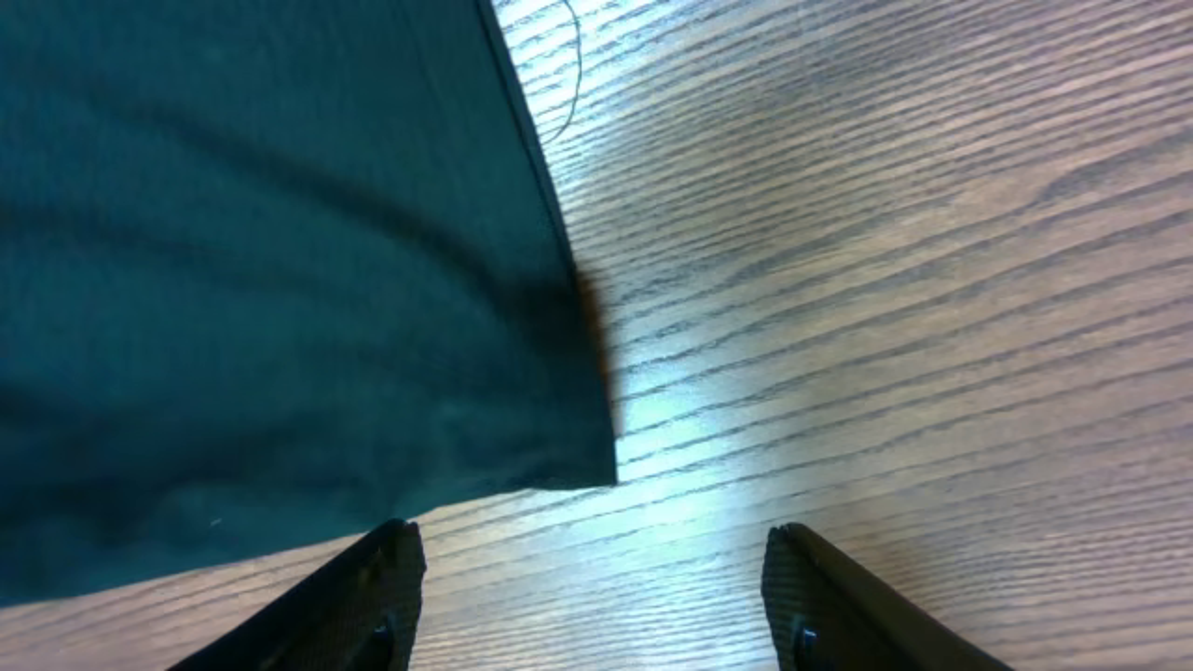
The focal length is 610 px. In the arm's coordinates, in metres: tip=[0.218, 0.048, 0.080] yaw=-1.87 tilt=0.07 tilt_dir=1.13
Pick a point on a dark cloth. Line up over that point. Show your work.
Dark cloth: at (301, 369)
Where the gripper would land: (614, 326)
Error right in the picture: about -0.097 m
Error up in the picture: about -0.016 m
Picture right, in the arm's axes = (cos(yaw), sin(yaw)) = (cos(-1.87), sin(-1.87)) = (-0.295, -0.956)
Picture up, in the arm's axes = (-sin(yaw), cos(yaw)) = (0.956, -0.295)
Move = error right * picture right + error up * picture up = -0.097 * (-0.295, -0.956) + (-0.016) * (0.956, -0.295) = (0.013, 0.097) m
Target = tip + move = (0.218, 0.048) + (0.013, 0.097) = (0.231, 0.145) m
Length of the move = sqrt(0.013^2 + 0.097^2) = 0.098 m
Already lined up (within 0.02 m)? 0.098 >= 0.02, so no
